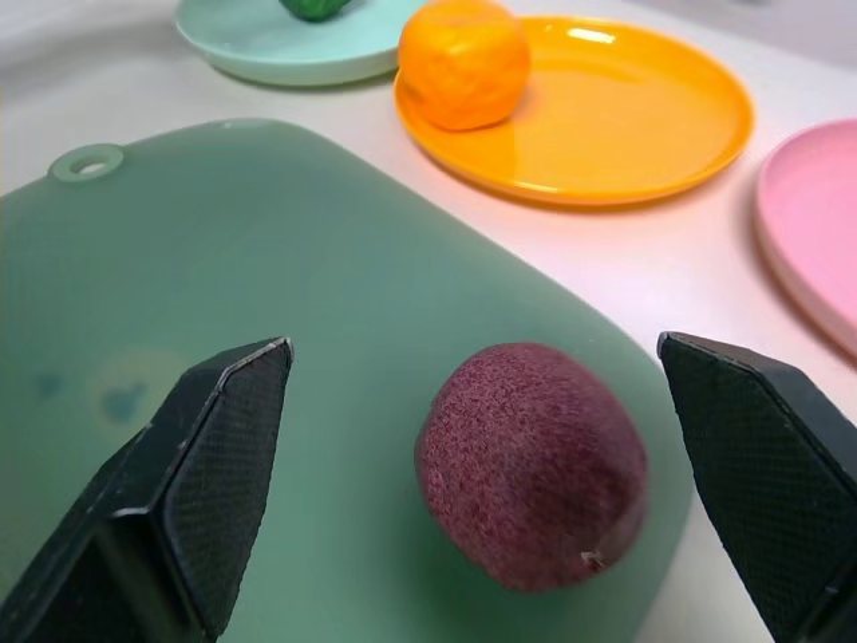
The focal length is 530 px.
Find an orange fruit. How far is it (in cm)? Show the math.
Pixel: (462, 47)
Edges: (399, 64), (529, 64)
Size in pixels = 529 - 399 = 130 px
True size ≈ 6.9 cm
Depth = focal length · true size / size in pixels = 530 · 6.9 / 130 = 28.1 cm
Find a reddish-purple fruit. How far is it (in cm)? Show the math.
Pixel: (533, 465)
Edges: (447, 382), (621, 556)
Size in pixels = √((621 - 447)² + (556 - 382)²) = 246 px
True size ≈ 6.0 cm
Depth = focal length · true size / size in pixels = 530 · 6.0 / 246 = 12.9 cm
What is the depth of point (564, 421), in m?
0.12
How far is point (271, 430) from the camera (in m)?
0.09
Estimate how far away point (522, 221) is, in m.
0.25
